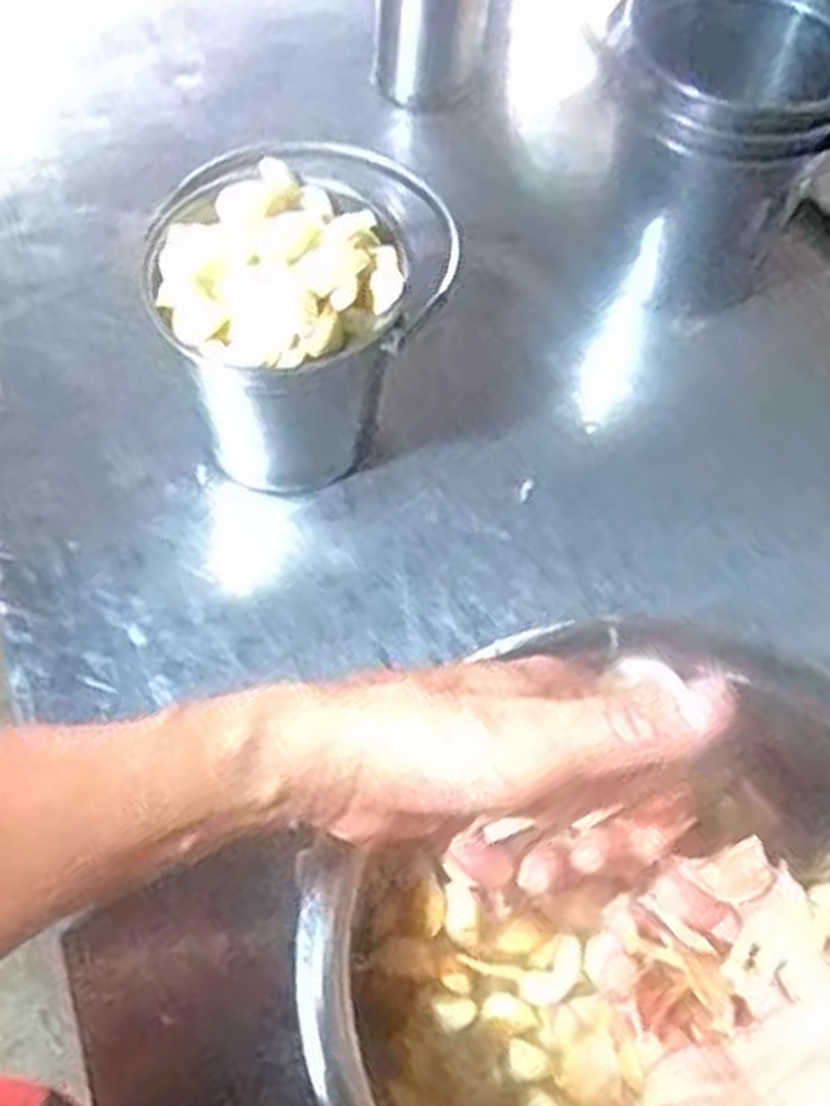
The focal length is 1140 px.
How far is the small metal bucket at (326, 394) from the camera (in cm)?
64.5
